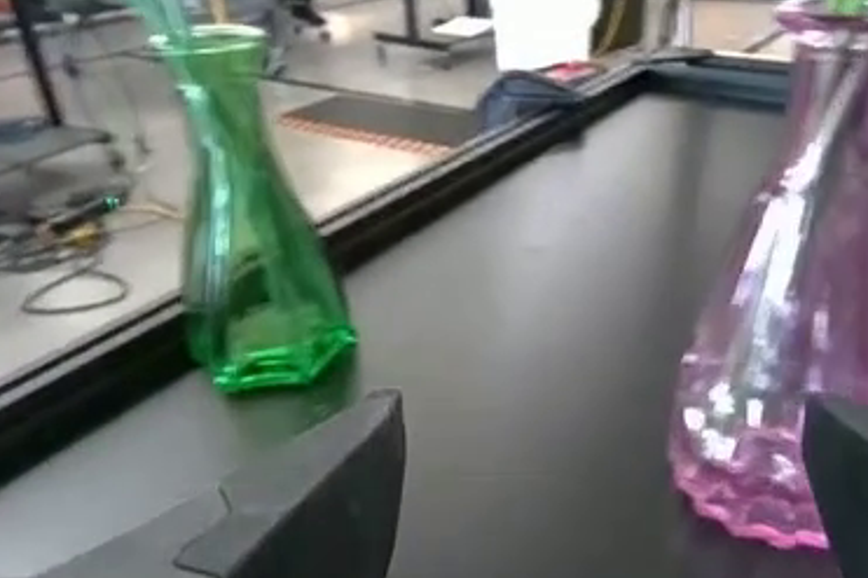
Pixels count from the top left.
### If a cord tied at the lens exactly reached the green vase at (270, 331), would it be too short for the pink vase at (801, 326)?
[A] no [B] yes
[A]

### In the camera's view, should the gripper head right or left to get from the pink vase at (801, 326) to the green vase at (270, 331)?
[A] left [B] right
[A]

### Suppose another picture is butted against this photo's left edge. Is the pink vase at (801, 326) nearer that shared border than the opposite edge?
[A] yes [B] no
[B]

